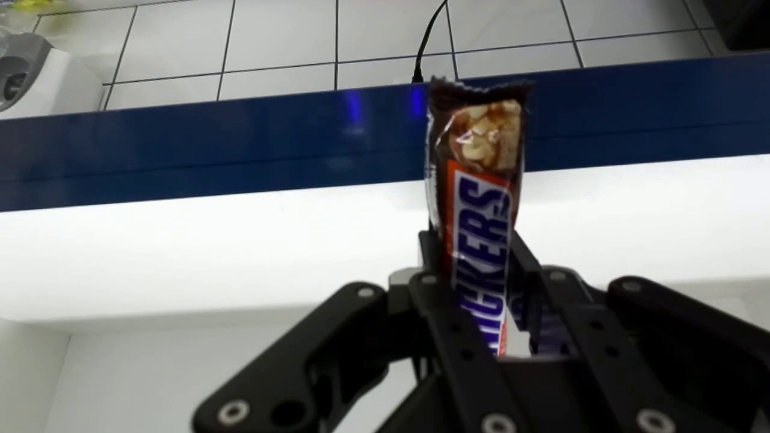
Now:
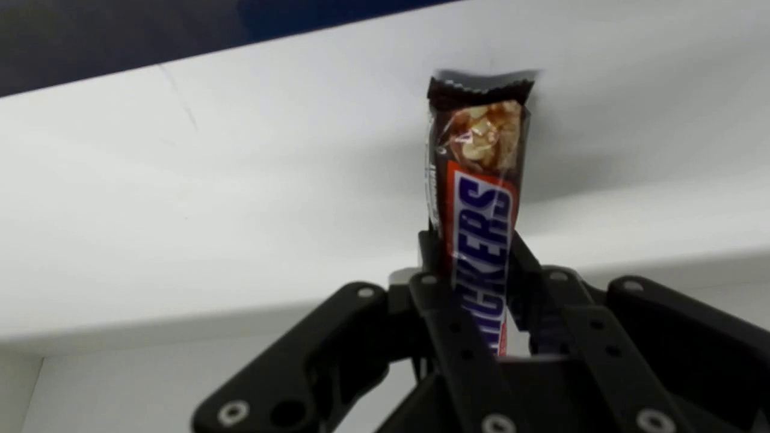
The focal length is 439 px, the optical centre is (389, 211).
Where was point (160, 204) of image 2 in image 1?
[238, 245]
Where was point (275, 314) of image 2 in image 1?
[279, 311]
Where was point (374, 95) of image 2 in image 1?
[386, 208]
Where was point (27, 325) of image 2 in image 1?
[82, 311]
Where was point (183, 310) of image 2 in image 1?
[212, 306]
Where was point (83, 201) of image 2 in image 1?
[191, 242]
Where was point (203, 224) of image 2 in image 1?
[259, 256]
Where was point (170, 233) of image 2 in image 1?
[235, 260]
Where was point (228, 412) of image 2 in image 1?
on the gripper
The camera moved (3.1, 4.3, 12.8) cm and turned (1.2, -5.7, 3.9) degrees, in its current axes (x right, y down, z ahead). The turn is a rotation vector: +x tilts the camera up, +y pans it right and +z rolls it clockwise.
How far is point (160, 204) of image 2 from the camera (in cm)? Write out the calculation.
Match in image 1: (238, 245)
Lens distortion: small
With the camera's turn undone = (238, 245) rotated by (-1.2, 5.7, -3.9) degrees = (288, 262)
Parallax in x = 288 - 160 = 128 px
Pixels from centre = 288 - 389 = -101 px
Depth = (focal length * move right - pixels from centre * move ahead) / parallax = (439 * 3.1 - (-101) * 12.8) / 128 = (1360.9 - (-1292.8)) / 128 = 2653.7 / 128 = 20.7 cm
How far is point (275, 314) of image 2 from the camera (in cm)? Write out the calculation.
Match in image 1: (279, 311)
Lens distortion: small
With the camera's turn undone = (279, 311) rotated by (-1.2, 5.7, -3.9) degrees = (331, 324)
Parallax in x = 331 - 275 = 56 px
Pixels from centre = 331 - 389 = -58 px
Depth = (focal length * move right - pixels from centre * move ahead) / parallax = (439 * 3.1 - (-58) * 12.8) / 56 = (1360.9 - (-742.4)) / 56 = 2103.3 / 56 = 37.6 cm
